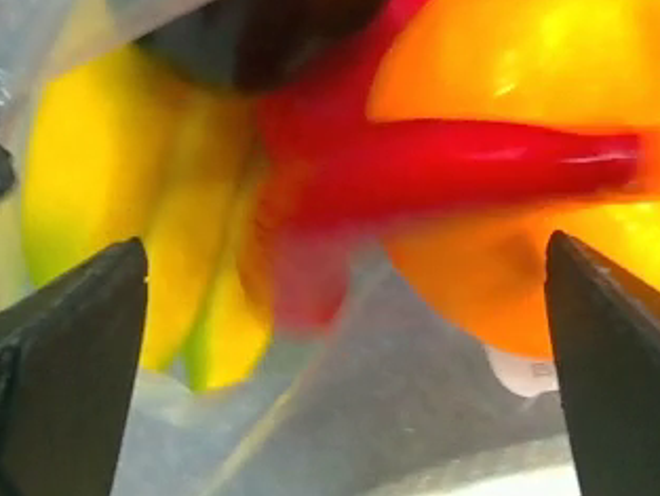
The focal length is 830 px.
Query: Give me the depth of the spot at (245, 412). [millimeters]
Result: 392 millimeters
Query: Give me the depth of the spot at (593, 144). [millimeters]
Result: 153 millimeters
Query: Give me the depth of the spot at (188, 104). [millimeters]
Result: 214 millimeters
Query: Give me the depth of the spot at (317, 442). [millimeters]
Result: 386 millimeters
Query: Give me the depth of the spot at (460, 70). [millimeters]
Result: 161 millimeters
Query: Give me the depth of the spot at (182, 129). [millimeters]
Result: 214 millimeters
